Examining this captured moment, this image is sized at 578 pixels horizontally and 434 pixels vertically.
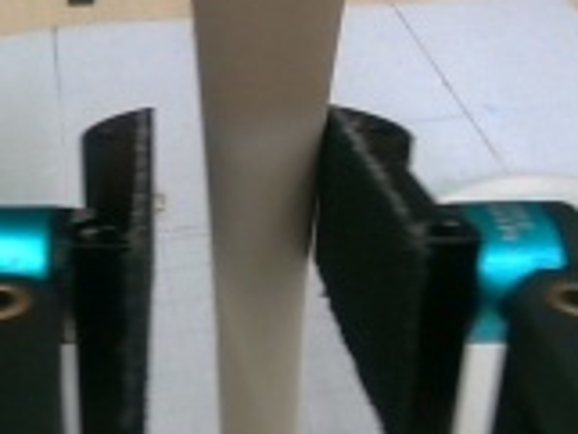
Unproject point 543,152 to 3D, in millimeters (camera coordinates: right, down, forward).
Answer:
(149, -40, 495)

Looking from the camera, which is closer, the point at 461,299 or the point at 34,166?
the point at 461,299

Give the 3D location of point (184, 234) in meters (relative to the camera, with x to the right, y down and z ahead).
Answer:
(-0.056, 0.009, 0.416)

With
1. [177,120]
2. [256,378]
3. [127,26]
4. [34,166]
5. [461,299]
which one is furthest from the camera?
[127,26]

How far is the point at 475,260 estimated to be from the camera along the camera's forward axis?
7.8 cm

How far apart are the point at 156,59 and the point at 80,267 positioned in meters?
0.47

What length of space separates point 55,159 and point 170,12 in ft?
0.61

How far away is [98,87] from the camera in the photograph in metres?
0.49

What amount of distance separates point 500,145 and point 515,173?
39 millimetres

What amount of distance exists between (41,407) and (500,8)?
0.60 metres

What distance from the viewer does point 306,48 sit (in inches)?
3.21

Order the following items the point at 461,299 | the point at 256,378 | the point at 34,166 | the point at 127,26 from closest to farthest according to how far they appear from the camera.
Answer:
the point at 461,299, the point at 256,378, the point at 34,166, the point at 127,26

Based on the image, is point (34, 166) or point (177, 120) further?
point (177, 120)

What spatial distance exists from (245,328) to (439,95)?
42.6 cm

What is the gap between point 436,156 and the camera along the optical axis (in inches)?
19.01

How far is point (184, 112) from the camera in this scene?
0.49 meters

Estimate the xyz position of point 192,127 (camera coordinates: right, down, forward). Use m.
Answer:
(-0.060, -0.055, 0.476)

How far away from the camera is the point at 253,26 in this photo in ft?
0.26

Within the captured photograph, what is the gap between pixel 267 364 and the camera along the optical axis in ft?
0.43

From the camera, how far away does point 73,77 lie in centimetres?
49.9

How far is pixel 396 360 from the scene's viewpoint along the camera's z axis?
8.4cm

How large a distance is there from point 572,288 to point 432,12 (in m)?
0.55

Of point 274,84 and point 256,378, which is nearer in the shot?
point 274,84
